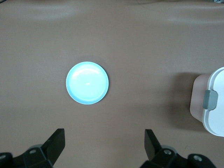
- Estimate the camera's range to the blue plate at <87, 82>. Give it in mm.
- Approximately 598 millimeters.
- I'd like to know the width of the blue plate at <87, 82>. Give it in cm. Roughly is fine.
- The blue plate at <87, 82>: about 19 centimeters.
